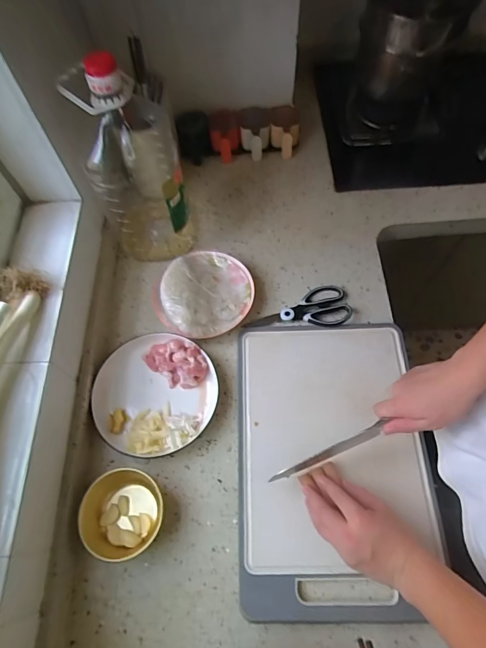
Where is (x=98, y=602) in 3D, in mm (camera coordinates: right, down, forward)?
(-199, 383, 538)

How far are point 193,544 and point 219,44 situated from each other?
47.30 inches

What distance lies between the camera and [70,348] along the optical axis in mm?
624

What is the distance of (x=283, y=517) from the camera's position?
22.33 inches

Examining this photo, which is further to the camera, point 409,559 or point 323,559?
point 323,559

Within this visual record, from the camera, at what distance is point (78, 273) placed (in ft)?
2.201

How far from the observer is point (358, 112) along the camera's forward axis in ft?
2.990

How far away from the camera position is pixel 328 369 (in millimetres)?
668

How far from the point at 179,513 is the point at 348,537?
0.249m

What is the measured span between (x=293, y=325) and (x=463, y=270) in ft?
2.064

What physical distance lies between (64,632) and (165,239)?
25.32 inches

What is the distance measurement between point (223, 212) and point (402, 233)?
0.378 m

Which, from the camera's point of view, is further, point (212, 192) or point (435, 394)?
point (212, 192)

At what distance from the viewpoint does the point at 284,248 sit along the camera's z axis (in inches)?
30.85

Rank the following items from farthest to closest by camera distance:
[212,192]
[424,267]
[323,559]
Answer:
[424,267], [212,192], [323,559]

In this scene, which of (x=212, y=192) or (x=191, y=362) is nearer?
(x=191, y=362)

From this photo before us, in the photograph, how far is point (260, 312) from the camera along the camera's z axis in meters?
0.721

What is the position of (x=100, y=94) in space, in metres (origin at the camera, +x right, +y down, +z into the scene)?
(-0.191, -0.308, 0.524)

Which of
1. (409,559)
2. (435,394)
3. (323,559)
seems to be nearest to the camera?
(409,559)

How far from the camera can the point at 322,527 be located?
20.14 inches

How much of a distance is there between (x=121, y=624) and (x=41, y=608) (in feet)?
0.352

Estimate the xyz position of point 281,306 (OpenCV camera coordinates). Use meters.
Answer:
(0.071, -0.033, 0.730)

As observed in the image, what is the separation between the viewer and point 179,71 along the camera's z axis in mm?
1208
